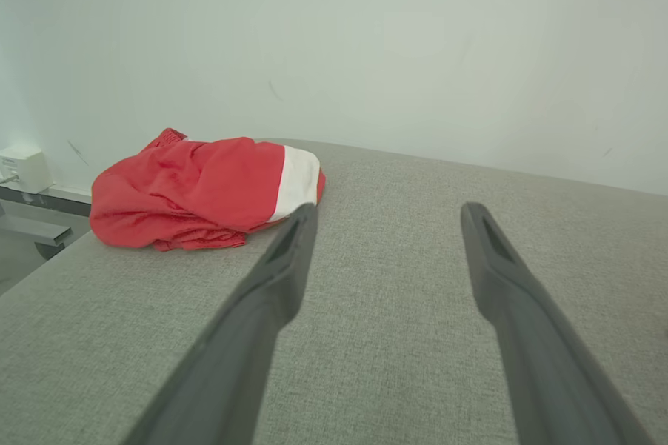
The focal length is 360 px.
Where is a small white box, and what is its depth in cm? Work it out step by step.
Location: (22, 170)
Edge pixels: (3, 176), (46, 162)
Size in pixels = sqrt((46 - 3)^2 + (176 - 162)^2) = 45 px
Physical size ≈ 9.6 cm
Distance = focal length * physical size / size in pixels = 360 * 9.6 / 45 = 76.8 cm
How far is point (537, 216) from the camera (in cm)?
35.2
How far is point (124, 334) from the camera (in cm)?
21.7
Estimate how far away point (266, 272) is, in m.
0.082
